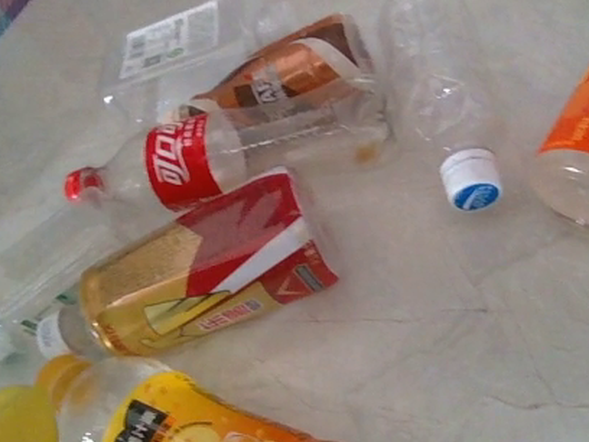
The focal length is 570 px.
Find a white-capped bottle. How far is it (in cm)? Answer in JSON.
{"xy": [438, 65], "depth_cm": 33.4}
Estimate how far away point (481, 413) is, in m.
0.275
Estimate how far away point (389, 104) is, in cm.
35.3
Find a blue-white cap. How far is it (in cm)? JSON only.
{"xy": [469, 174], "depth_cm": 30.1}
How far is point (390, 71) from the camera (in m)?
0.365
